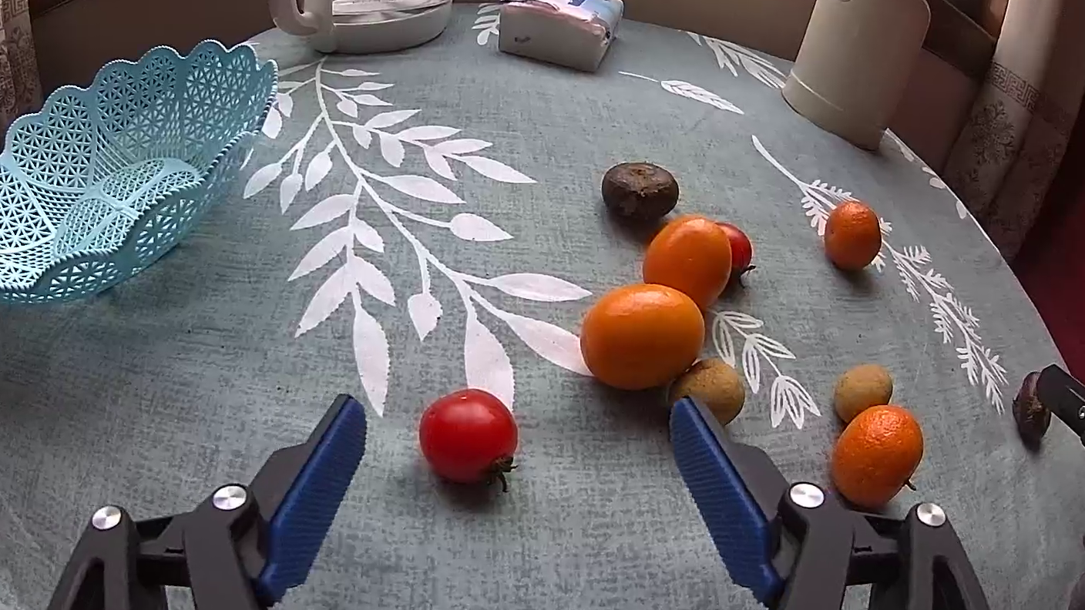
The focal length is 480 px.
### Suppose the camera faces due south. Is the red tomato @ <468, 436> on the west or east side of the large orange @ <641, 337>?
east

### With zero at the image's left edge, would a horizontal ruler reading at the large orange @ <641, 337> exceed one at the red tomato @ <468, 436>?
yes

